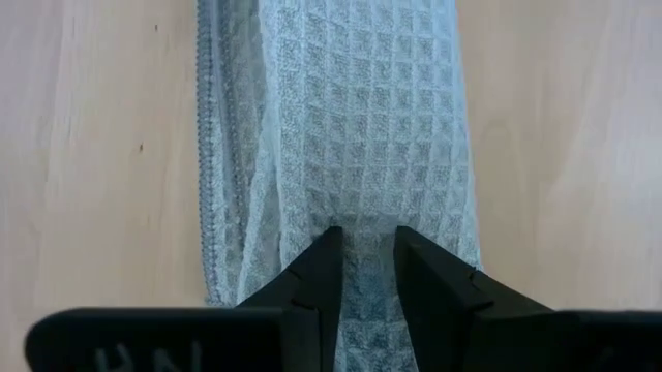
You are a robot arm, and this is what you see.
Estimate the camera's range to the spot at pixel 549,249.
=> about 13.0 cm
distance from camera to the spot at pixel 284,260?
=> about 10.3 cm
distance from camera to the spot at pixel 291,225?
=> about 10.1 cm
Of the spot at pixel 480,334 and the spot at pixel 554,260, is the latter farther from the camera? (Y/N)
=> Y
The spot at pixel 284,260 is how far from the spot at pixel 513,28?
=> about 12.6 cm
How far apart are the spot at pixel 133,208 and the spot at pixel 554,260 in real space, point to point?
=> about 16.7 cm
